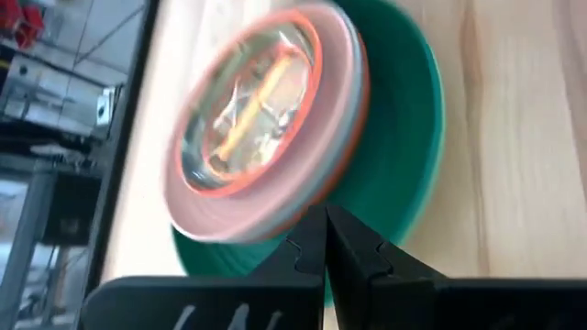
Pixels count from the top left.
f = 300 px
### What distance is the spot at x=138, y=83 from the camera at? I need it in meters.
0.517 m

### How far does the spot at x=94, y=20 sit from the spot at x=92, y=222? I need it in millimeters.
3049 mm

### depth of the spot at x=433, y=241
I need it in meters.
0.179 m

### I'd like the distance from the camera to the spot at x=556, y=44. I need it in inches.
6.4 in

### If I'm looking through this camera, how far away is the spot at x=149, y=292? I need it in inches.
1.4 in

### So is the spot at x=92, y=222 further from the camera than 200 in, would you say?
No

